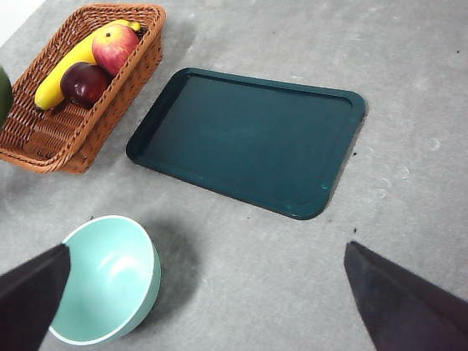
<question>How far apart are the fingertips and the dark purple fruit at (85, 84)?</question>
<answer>Roughly 44 centimeters</answer>
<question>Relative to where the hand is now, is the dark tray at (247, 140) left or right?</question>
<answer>Right</answer>
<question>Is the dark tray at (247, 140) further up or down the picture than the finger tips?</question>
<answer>Up</answer>
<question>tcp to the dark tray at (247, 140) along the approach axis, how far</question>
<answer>Roughly 32 centimeters</answer>
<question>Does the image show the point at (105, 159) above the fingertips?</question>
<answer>Yes</answer>
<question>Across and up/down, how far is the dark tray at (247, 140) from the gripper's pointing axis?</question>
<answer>5 centimeters to the right; 6 centimeters down</answer>
